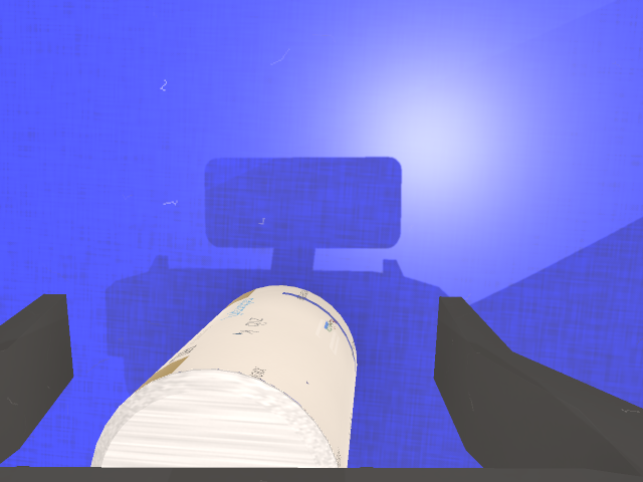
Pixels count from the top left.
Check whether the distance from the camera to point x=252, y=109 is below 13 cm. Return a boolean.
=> False
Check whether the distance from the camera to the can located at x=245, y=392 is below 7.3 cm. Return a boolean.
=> False
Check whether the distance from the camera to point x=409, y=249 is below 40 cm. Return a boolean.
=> True
